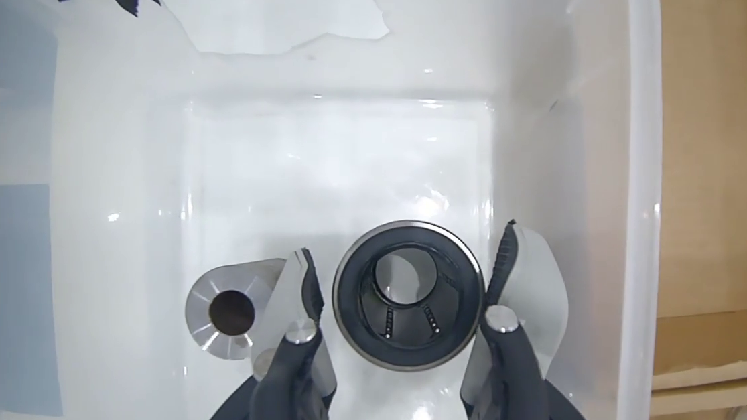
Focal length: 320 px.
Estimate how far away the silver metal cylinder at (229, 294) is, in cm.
12.8
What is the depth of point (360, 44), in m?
0.131
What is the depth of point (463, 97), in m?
0.172
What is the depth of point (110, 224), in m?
0.149
